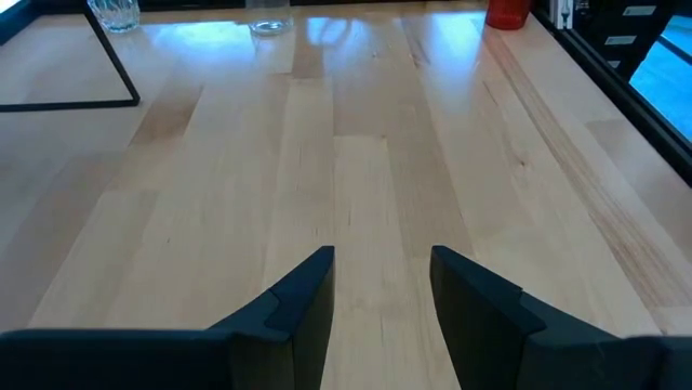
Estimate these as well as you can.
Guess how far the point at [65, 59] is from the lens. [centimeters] Around 42.6cm.
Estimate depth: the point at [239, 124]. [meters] About 0.336m.
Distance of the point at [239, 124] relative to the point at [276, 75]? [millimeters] I'd say 90mm.
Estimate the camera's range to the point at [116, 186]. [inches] 11.2in.
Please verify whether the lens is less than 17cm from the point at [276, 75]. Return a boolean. false
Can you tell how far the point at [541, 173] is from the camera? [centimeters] About 28.6cm from the camera.
